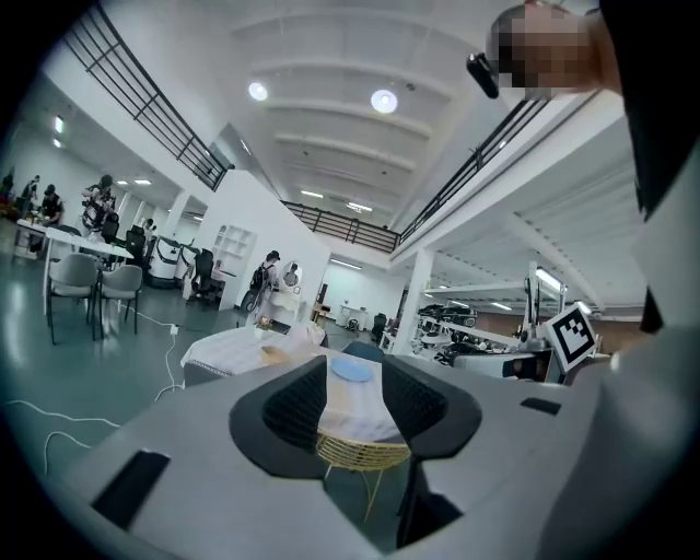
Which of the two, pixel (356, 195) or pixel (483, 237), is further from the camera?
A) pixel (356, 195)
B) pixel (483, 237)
A
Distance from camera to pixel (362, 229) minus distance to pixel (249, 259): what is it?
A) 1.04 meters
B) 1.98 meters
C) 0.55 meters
B
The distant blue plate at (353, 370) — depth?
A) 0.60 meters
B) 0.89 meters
B
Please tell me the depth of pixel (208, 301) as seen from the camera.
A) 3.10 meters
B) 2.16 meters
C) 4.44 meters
A
